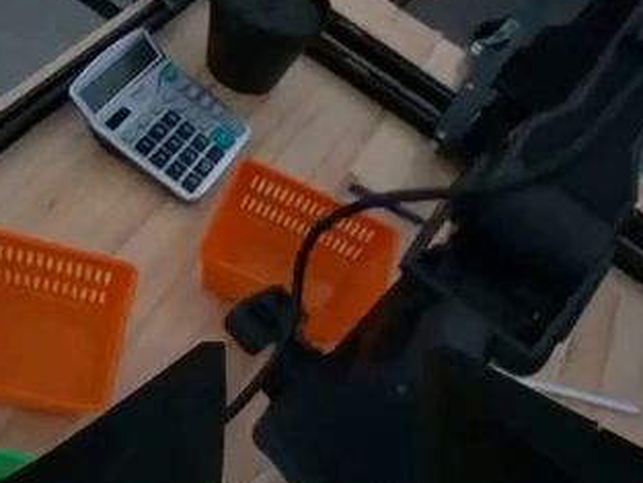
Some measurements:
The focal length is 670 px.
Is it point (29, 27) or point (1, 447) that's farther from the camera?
Point (29, 27) is more distant.
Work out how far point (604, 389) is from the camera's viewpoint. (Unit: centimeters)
Somewhere near 66.6cm.
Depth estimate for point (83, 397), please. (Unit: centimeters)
Roughly 45.9cm from the viewpoint.
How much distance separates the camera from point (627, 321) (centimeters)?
73.4cm or so.
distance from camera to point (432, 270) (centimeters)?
That's 31.6cm.
